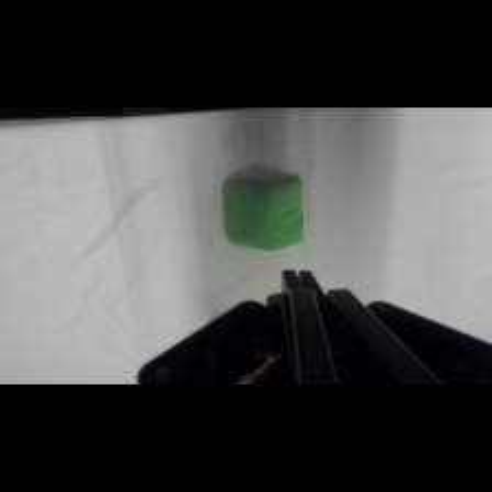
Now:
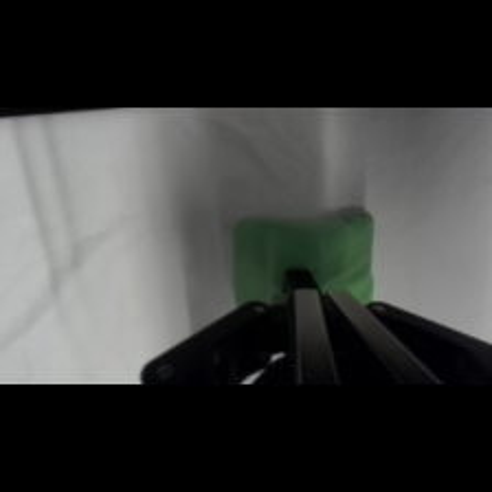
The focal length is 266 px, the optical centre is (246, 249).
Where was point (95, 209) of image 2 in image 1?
[140, 174]
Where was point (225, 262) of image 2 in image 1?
[215, 208]
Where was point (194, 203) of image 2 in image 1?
[198, 172]
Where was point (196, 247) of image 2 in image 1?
[198, 199]
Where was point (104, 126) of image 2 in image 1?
[147, 126]
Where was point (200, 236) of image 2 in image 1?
[201, 192]
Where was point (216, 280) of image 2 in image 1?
[210, 219]
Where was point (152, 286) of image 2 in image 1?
[172, 222]
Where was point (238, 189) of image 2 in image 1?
[223, 165]
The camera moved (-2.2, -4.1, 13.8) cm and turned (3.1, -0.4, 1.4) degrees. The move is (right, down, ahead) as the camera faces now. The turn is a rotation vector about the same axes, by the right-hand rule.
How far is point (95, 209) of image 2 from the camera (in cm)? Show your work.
In image 1: (140, 174)
Lens distortion: small
Without the rotation = (140, 174) rotated by (-3.1, 0.4, -1.4) degrees = (142, 192)
Shift in x = 142 − 95 = 47 px
Pixels from centre = 142 − 246 = -104 px
Depth = (focal length × move right − pixels from centre × move ahead) / shift = (266 × (-2.2) − (-104) × 13.8) / 47 = (-585.2 − (-1435.2)) / 47 = 850 / 47 = 18.1 cm
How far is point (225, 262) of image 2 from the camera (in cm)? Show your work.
In image 1: (215, 208)
Lens distortion: small
Without the rotation = (215, 208) rotated by (-3.1, 0.4, -1.4) degrees = (216, 223)
Shift in y = 223 − 262 = -39 px
Pixels from centre = 223 − 249 = -26 px
Depth = (focal length × move down − pixels from centre × move ahead) / shift = (266 × (-4.1) − (-26) × 13.8) / (-39) = (-1090.6 − (-358.8)) / (-39) = -731.8 / (-39) = 18.8 cm
